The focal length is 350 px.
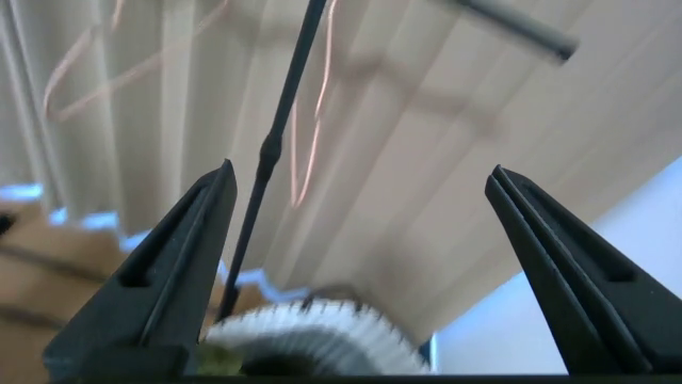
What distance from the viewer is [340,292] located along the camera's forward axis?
1.319 m

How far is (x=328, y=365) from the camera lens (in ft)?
3.236

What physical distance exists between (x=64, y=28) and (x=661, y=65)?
118.7 centimetres

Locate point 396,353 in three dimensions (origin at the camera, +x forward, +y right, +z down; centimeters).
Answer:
(85.7, 14.2, 39.6)

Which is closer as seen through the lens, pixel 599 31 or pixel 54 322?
pixel 599 31

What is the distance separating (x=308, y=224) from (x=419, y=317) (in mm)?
512

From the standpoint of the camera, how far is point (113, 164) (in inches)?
38.60

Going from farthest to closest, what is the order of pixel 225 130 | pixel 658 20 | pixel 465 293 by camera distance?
1. pixel 465 293
2. pixel 225 130
3. pixel 658 20

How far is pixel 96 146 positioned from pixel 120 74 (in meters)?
0.265

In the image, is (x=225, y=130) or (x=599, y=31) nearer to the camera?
(x=599, y=31)

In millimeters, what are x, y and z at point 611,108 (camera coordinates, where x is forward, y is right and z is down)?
(734, 580, -181)

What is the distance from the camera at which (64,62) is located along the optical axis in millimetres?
751

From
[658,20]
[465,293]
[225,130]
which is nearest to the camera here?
[658,20]

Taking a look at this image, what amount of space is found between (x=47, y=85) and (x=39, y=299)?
23.24 inches

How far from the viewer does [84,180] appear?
101.9 cm

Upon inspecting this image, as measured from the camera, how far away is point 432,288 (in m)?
1.193

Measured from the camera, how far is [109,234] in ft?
3.792

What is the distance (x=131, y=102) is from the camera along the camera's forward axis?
0.828 metres

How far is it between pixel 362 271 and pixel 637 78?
90.9cm

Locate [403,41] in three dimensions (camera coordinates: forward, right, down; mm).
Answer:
(680, 126, -299)

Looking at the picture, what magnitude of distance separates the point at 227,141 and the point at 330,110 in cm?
27.9

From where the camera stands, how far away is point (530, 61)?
0.683m

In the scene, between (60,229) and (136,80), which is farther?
(60,229)
